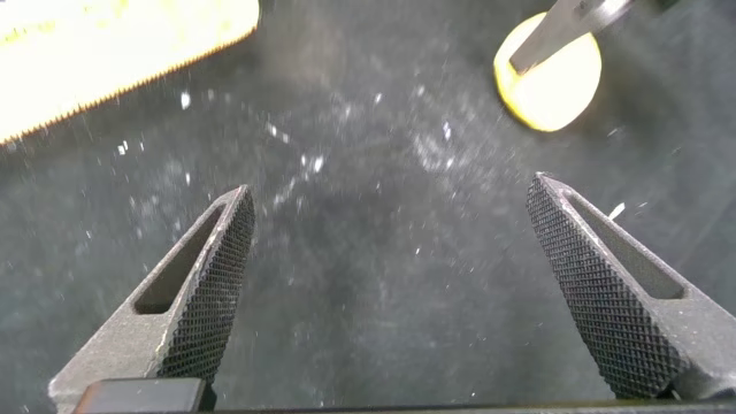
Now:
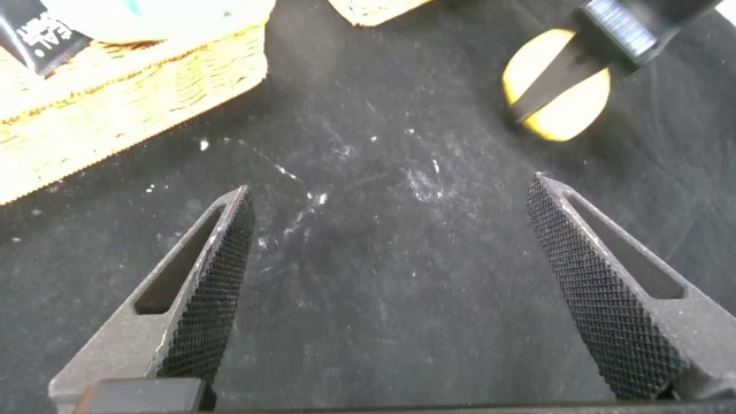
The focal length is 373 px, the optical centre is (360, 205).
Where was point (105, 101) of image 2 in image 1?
[60, 41]
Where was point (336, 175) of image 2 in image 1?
[334, 137]
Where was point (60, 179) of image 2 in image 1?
[19, 136]
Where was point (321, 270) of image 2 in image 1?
[314, 244]
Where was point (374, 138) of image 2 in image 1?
[378, 97]
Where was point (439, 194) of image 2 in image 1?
[450, 162]
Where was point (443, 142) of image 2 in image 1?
[456, 103]
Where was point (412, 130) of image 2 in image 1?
[421, 89]
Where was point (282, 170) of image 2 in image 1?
[274, 131]
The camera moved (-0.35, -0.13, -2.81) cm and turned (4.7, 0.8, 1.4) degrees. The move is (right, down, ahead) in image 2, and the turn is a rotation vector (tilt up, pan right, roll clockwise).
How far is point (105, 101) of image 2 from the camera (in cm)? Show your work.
Match in image 1: (60, 41)
Lens distortion: small
Corrected for the turn = (60, 41) rotated by (-4.7, -0.8, -1.4) degrees = (57, 82)
Shift in x = 57 - 105 = -48 px
Pixels from centre = 57 - 360 = -303 px
Depth = (focal length * move right - pixels from centre * move ahead) / shift = (373 * (-0.35) - (-303) * (-2.81)) / (-48) = (-130.55 - 851.43) / (-48) = -981.98 / (-48) = 20.5 cm
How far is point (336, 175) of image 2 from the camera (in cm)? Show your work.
Match in image 1: (334, 137)
Lens distortion: small
Corrected for the turn = (334, 137) rotated by (-4.7, -0.8, -1.4) degrees = (328, 169)
Shift in x = 328 - 336 = -8 px, too small to triangulate
Depth by eye ≈ 27.7 cm
